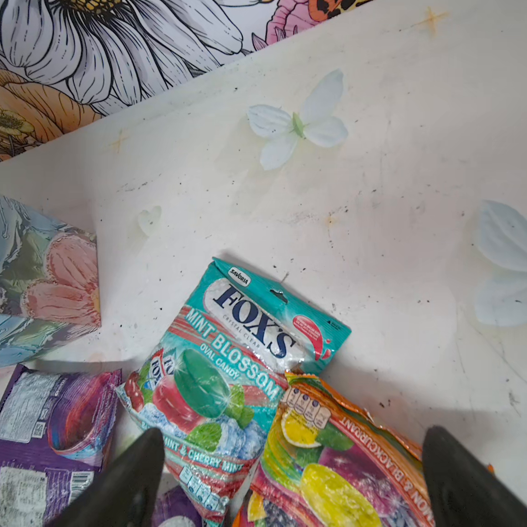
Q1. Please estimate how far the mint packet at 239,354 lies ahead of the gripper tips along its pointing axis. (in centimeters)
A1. Approximately 11.6 cm.

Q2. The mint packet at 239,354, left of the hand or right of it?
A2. Left.

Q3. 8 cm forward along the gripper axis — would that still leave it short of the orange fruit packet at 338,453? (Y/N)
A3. N.

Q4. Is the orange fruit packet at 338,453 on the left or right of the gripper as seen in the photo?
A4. Right.

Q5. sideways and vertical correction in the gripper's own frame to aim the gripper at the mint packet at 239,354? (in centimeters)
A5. 3.8 cm to the left / 6.8 cm down.

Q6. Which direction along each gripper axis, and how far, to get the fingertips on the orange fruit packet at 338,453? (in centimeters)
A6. 2.8 cm to the right / 8.7 cm down / 5.6 cm forward.

